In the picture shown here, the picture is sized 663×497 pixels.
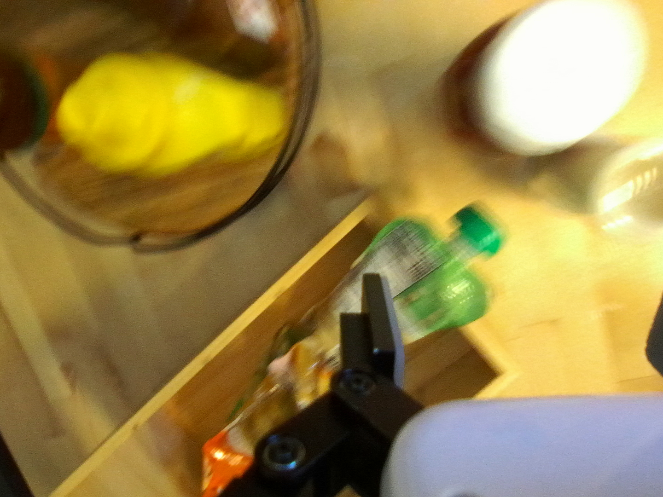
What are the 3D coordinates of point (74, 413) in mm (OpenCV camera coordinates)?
(-243, 156, 453)

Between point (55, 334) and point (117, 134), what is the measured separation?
0.31m

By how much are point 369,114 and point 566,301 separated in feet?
0.64

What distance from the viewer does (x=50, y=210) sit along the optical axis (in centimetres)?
40.1

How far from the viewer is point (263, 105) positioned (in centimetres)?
28.4

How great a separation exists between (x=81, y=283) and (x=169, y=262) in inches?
3.41

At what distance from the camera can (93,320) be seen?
0.42 metres

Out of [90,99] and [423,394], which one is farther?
[423,394]

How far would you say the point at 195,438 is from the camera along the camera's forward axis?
42.5 cm

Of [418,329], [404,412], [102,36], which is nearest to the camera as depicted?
[404,412]

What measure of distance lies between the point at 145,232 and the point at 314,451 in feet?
1.01

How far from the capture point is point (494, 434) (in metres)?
0.07

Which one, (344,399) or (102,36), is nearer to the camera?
(344,399)

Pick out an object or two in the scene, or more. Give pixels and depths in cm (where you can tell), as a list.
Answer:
- green-capped pouch (443, 299): 28.6 cm
- clear jar (647, 184)

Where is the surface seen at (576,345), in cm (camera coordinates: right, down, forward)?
(18.1, 7.2, 35.7)

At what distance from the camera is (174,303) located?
404mm

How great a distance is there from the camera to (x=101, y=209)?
1.207ft

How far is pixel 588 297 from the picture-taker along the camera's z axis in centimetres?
34.7
